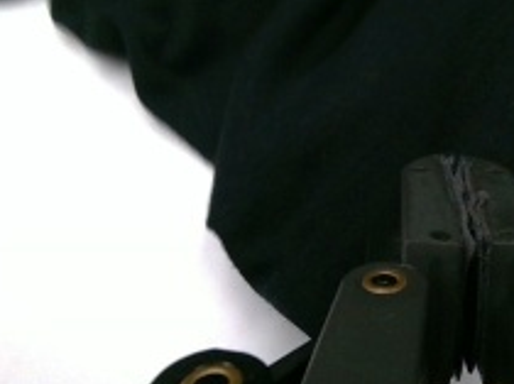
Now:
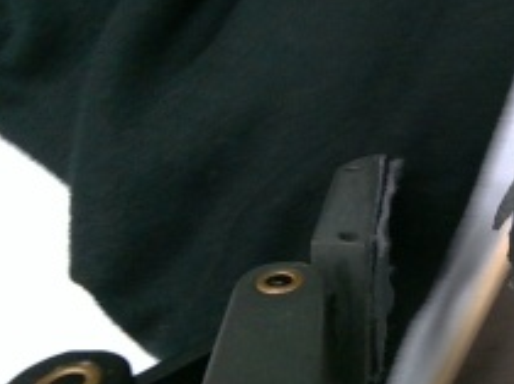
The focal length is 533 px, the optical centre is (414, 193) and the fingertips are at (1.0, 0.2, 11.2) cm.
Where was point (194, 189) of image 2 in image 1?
[307, 167]
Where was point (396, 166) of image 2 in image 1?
[465, 167]
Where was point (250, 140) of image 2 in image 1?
[355, 134]
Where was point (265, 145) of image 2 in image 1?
[366, 139]
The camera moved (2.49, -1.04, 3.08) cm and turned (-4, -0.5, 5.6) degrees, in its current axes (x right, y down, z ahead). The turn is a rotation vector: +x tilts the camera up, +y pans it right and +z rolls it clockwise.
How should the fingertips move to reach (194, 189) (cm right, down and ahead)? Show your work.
Match in image 1: (307, 167)
Lens distortion: small
Without the rotation = (307, 167) rotated by (4, 0.5, -5.6) degrees = (307, 140)
Shift in x = 307 − 194 = 113 px
Pixels from centre = 307 − 414 = -107 px
Depth = (focal length × move right − pixels from centre × move ahead) / shift = (533 × 2.49 − (-107) × 3.08) / 113 = (1327.17 − (-329.56)) / 113 = 1656.73 / 113 = 14.7 cm
Right of the camera = (x − centre x) × depth / focal length = (194 − 414) × 14.7 / 533 = -6.1 cm
Down from the camera = (y − centre y) × depth / focal length = (189 − 193) × 14.7 / 533 = -0.1 cm
From the fingertips = (right, down, depth) − fingertips = (-6.1, -0.1, 14.7) − (1.0, 0.2, 11.2) = (-7.1, -0.3, 3.5) cm
Would closing now pinch that exact spot? no
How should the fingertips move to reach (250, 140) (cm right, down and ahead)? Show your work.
Match in image 1: (355, 134)
Lens distortion: small
Without the rotation = (355, 134) rotated by (4, 0.5, -5.6) degrees = (352, 102)
Shift in x = 352 − 250 = 102 px
Pixels from centre = 352 − 414 = -62 px
Depth = (focal length × move right − pixels from centre × move ahead) / shift = (533 × 2.49 − (-62) × 3.08) / 102 = (1327.17 − (-190.96)) / 102 = 1518.13 / 102 = 14.9 cm
Right of the camera = (x − centre x) × depth / focal length = (250 − 414) × 14.9 / 533 = -4.6 cm
Down from the camera = (y − centre y) × depth / focal length = (140 − 193) × 14.9 / 533 = -1.5 cm
From the fingertips = (right, down, depth) − fingertips = (-4.6, -1.5, 14.9) − (1.0, 0.2, 11.2) = (-5.6, -1.7, 3.7) cm
Would closing now pinch that exact spot? no
